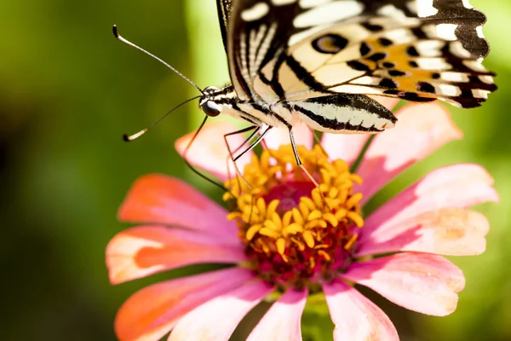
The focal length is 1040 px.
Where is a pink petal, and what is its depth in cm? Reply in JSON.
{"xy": [164, 251], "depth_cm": 15.2}
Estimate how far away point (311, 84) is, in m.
0.139
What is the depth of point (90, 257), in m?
0.188
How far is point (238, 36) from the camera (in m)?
0.129
